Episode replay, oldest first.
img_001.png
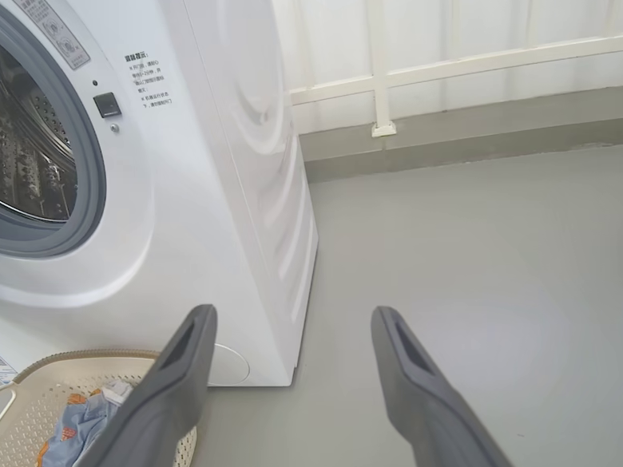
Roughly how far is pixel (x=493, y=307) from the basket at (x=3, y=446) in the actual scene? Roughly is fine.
Around 32 inches
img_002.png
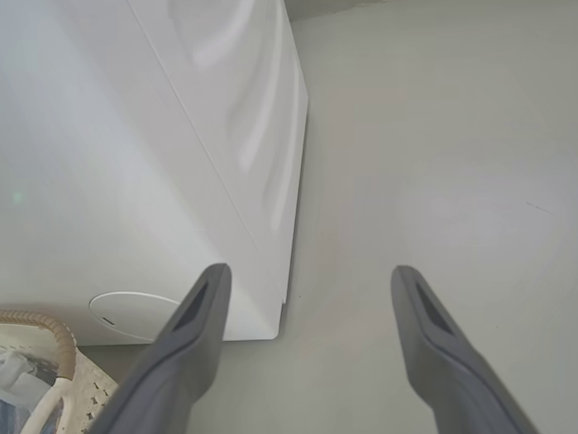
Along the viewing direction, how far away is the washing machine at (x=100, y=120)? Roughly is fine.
Around 8 inches
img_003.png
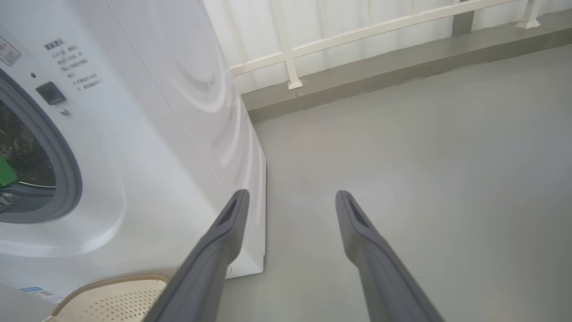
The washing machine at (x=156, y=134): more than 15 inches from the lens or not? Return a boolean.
False
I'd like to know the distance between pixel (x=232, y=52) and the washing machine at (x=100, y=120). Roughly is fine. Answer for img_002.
Around 7 inches
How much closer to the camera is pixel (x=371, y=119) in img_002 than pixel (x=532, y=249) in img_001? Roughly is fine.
7 inches
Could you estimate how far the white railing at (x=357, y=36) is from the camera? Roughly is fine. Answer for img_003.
Around 39 inches
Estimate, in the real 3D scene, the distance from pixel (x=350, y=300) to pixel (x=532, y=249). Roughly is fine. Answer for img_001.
Around 15 inches
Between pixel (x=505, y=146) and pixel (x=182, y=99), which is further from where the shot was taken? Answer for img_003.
Pixel (x=505, y=146)
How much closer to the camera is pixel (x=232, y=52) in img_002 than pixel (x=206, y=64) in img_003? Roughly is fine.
3 inches
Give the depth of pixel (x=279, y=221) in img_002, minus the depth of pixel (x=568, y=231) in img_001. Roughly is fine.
-15 inches
